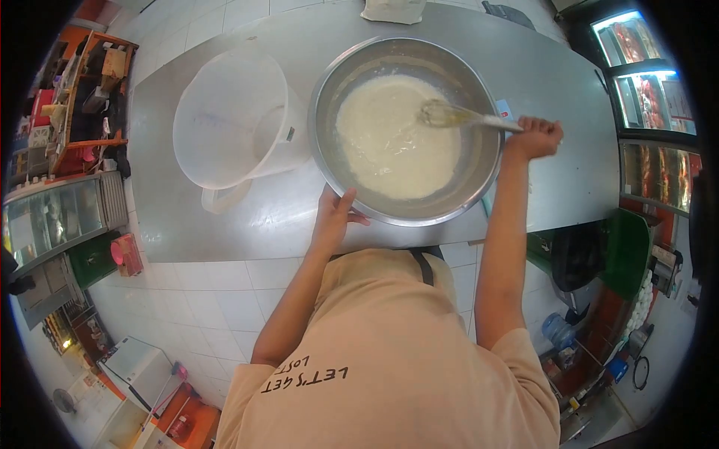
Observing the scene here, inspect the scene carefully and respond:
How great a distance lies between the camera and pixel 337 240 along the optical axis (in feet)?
1.234

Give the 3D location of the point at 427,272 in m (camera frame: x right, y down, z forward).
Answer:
(0.144, 0.091, 0.436)

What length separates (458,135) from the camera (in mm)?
475

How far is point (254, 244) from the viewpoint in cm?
56.3

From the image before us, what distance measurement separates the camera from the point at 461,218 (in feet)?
2.161

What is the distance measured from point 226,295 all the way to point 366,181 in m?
1.545

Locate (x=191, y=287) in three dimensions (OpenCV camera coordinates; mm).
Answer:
(-1347, 501, 1486)

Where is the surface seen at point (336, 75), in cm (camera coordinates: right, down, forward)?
(-3.5, -27.9, 35.9)

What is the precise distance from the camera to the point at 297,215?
54.5 centimetres

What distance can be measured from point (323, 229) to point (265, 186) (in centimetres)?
25.3

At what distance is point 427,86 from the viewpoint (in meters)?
0.450

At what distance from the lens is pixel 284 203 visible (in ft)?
1.760

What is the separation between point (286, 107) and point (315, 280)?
268mm

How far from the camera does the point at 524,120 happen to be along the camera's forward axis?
0.294 m

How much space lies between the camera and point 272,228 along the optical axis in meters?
0.551

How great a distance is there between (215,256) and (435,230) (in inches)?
26.01

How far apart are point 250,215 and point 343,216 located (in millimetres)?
301
